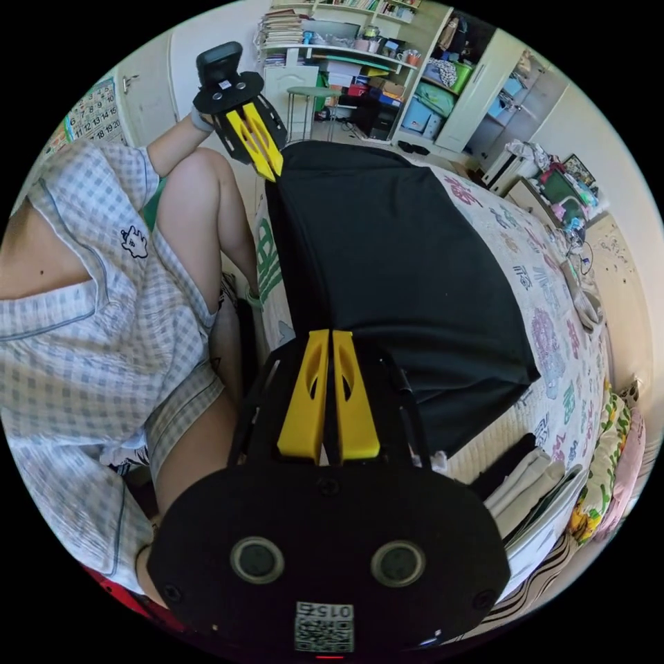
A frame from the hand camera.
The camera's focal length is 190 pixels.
Input: Give me the depth of pixel [354, 232]. I need it in metres.
Output: approximately 0.227 metres
Input: Give me the depth of pixel [172, 281]. I need it in metres.
Output: approximately 0.290 metres
Input: Give me the depth of pixel [287, 232]. I need it in metres.
Output: approximately 0.228 metres
